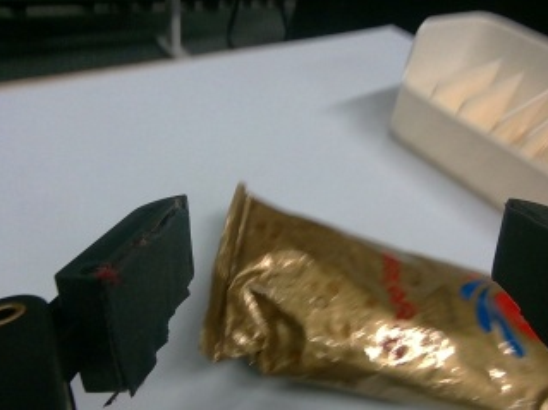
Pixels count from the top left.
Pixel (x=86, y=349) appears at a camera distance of 6.5 centimetres.
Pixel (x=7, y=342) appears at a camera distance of 5.6 centimetres.
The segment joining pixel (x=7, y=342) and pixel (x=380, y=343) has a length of 13.5 centimetres.
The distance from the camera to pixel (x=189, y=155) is 26.4 centimetres.
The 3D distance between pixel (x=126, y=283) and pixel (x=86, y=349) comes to 1.2 centimetres.
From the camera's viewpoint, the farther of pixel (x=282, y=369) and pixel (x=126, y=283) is pixel (x=282, y=369).
